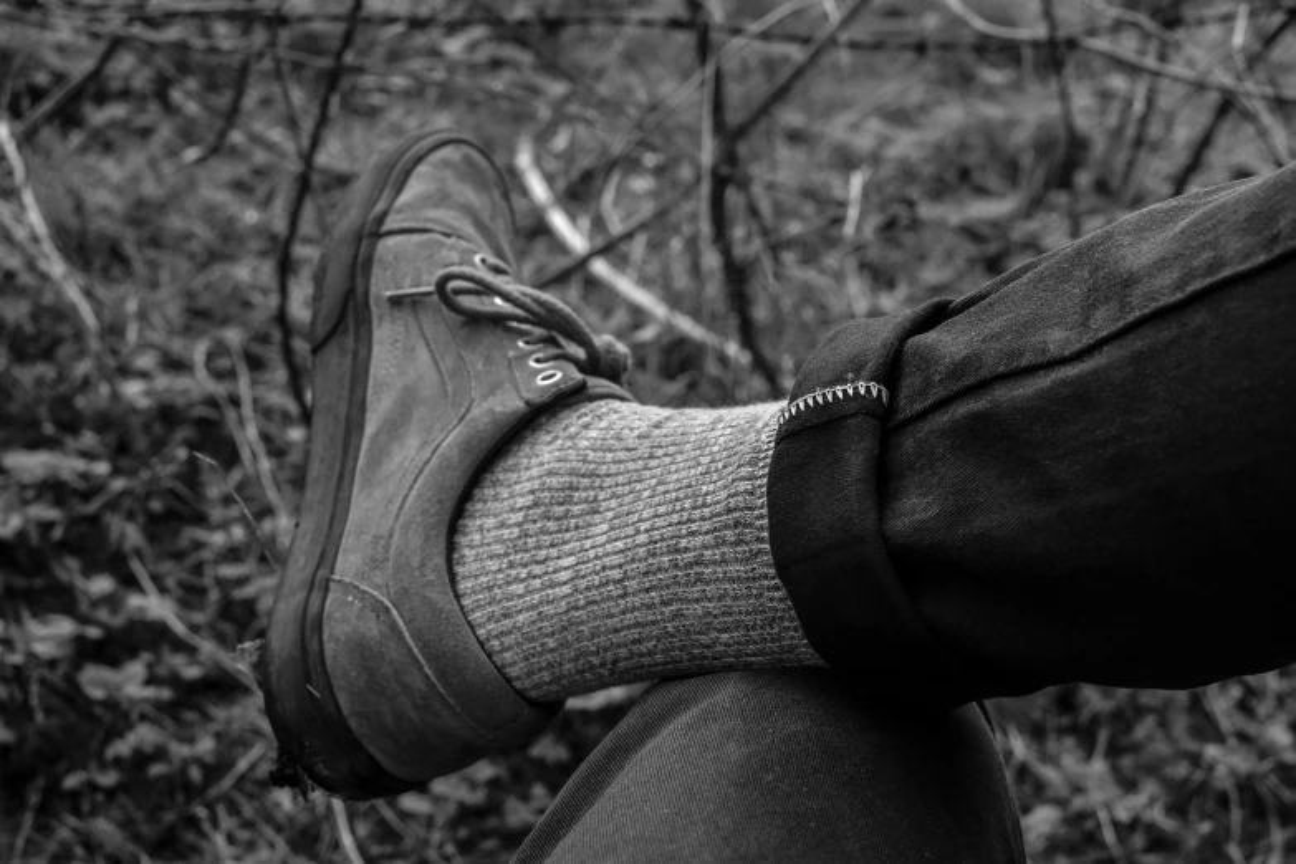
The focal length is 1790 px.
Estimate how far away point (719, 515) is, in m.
0.679
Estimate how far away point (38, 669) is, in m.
0.911
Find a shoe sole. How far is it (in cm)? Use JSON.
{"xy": [333, 489], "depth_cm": 80.6}
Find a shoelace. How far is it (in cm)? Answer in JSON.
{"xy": [527, 316], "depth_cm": 83.1}
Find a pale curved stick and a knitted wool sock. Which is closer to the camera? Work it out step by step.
Pale curved stick: at (606, 267), depth: about 135.4 cm
Knitted wool sock: at (628, 550), depth: about 70.7 cm
Depths: 70.7 < 135.4
Closer: knitted wool sock
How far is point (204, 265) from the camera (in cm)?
126.2
